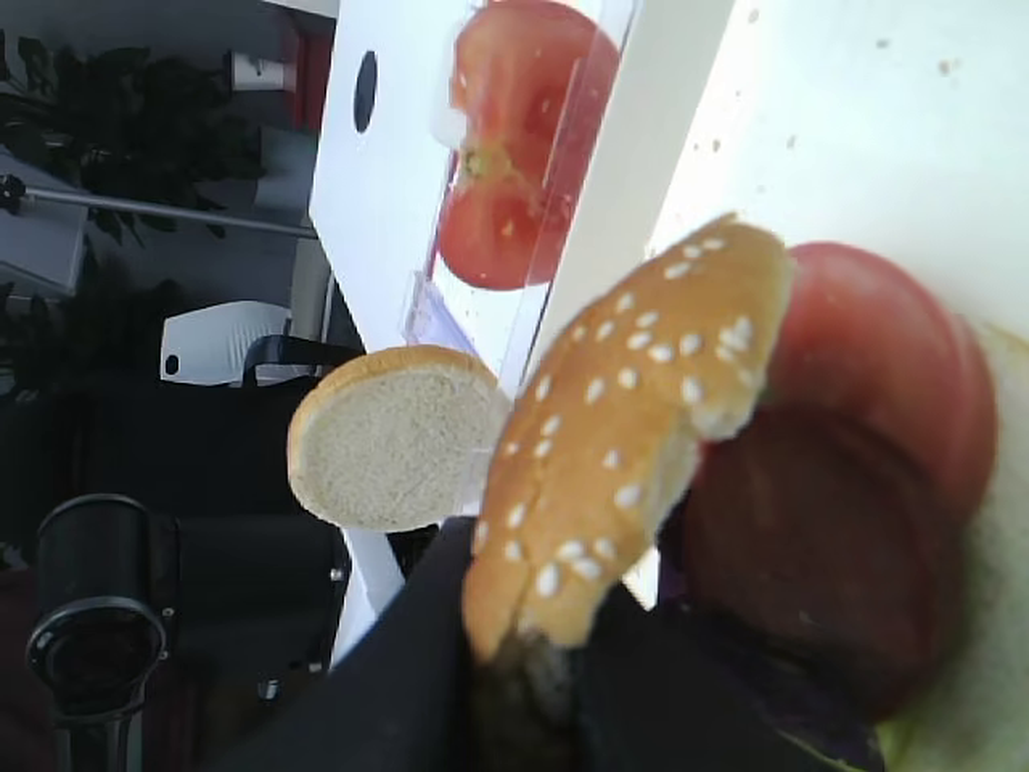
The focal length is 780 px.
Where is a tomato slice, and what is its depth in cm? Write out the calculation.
Pixel: (870, 349)
Edges: (860, 420), (934, 297)
Size in pixels = √((934 - 860)² + (420 - 297)²) = 144 px
Actual size ≈ 2.4 cm
Distance = focal length · actual size / size in pixels = 780 · 2.4 / 144 = 13.0 cm
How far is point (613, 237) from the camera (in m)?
0.238
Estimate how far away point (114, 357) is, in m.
3.087
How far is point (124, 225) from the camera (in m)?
2.988
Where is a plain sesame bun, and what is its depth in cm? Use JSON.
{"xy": [651, 377], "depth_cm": 7.9}
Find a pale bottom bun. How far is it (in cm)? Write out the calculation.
Pixel: (391, 433)
Edges: (308, 397), (475, 472)
Size in pixels = √((475 - 308)² + (472 - 397)²) = 183 px
Actual size ≈ 6.9 cm
Distance = focal length · actual size / size in pixels = 780 · 6.9 / 183 = 29.4 cm
